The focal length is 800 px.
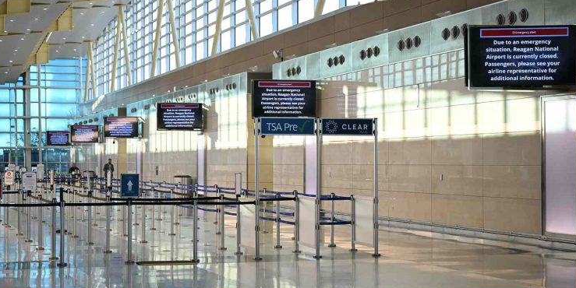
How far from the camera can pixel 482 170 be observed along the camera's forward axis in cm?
1692

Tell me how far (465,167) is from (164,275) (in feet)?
27.1

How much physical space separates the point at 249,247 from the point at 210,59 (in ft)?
72.1

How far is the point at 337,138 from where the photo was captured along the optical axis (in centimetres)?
2397

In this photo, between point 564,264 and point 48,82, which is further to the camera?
point 48,82

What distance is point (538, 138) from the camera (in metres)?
15.4

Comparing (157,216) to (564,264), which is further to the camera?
(157,216)

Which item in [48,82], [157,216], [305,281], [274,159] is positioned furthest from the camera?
[48,82]

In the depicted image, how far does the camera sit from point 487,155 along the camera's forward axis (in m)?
16.8

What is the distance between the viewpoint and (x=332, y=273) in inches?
465

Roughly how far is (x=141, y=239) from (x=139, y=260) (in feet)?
13.0

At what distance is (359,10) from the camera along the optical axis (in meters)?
22.1

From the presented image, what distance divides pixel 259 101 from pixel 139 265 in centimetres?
969

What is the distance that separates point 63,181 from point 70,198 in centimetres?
365

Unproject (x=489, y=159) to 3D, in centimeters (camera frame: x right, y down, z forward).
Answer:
(419, 33, 1676)

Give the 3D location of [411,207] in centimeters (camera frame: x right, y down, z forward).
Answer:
(299, 154, 1952)

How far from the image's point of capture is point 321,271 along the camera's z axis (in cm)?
1204

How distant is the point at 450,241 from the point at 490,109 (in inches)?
114

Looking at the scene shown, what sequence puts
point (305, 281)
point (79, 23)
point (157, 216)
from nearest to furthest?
point (305, 281)
point (157, 216)
point (79, 23)

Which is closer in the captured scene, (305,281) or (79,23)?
(305,281)

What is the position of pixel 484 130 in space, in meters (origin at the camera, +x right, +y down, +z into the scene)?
(4.14, -0.29, 16.95)

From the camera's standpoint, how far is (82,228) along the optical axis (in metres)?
20.5

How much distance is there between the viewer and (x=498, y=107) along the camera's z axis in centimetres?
1656
